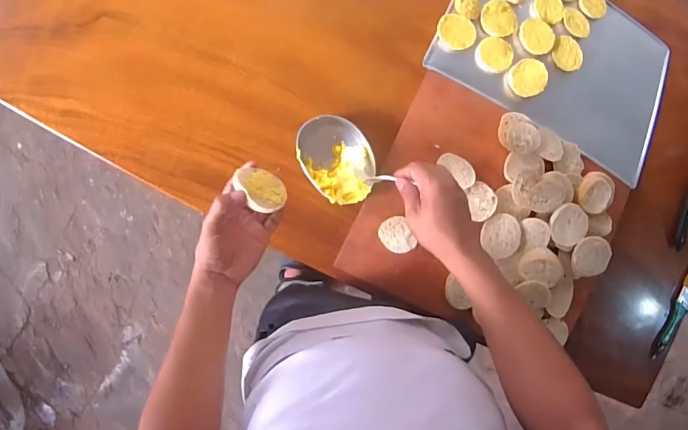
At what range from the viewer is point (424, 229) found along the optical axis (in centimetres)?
52.3

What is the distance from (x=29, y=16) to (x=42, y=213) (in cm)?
100.6

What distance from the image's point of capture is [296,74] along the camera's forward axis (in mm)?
714

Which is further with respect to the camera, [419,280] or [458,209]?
[419,280]

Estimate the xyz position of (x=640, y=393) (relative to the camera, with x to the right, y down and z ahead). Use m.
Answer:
(0.604, 0.362, 0.726)

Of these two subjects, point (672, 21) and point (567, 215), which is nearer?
point (567, 215)

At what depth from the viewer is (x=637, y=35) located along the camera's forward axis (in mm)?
719

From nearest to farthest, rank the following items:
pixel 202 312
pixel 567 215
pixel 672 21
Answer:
1. pixel 202 312
2. pixel 567 215
3. pixel 672 21

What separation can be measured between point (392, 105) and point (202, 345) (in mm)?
463

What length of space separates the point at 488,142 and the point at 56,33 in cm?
79.6

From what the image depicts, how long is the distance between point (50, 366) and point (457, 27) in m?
1.753

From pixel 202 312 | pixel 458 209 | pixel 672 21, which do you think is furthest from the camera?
pixel 672 21

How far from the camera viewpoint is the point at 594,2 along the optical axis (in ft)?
2.303

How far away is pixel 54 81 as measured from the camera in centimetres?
67.4

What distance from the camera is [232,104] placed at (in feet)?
2.283

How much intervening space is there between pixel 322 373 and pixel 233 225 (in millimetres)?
219

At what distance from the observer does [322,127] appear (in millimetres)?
694

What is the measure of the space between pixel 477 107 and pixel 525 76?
0.107 m

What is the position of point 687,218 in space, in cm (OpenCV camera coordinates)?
(68.6, 0.7, 71.5)

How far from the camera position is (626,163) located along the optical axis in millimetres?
714

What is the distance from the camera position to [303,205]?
2.275 feet

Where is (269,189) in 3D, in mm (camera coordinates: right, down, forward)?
(-87, -30, 525)
